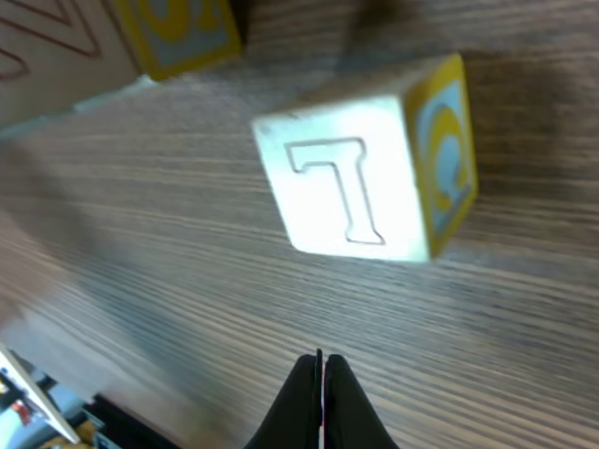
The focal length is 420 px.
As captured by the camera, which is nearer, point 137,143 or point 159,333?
point 137,143

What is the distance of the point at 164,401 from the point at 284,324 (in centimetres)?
21.3

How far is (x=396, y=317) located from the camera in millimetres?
125

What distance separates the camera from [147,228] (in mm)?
187

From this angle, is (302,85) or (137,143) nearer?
(302,85)

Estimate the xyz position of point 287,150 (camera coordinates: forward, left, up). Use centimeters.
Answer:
(7.4, 0.2, 1.3)

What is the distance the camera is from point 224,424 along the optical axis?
274 millimetres

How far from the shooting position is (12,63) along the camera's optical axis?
69 millimetres

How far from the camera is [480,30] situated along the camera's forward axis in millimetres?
72

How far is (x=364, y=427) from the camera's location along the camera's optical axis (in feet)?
0.200

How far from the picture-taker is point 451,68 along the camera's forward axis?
72 mm

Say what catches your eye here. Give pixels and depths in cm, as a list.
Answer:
- red letter (15, 60): 6.9 cm
- yellow-and-blue cube (179, 32): 9.0 cm

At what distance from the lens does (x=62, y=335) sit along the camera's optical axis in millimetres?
409

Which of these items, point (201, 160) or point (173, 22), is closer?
point (173, 22)

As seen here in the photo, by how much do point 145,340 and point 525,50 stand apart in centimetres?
26.7

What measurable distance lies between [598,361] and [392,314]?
5.3cm

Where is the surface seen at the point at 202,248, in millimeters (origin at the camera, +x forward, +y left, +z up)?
(169, 39, -10)

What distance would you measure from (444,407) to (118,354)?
0.275 metres
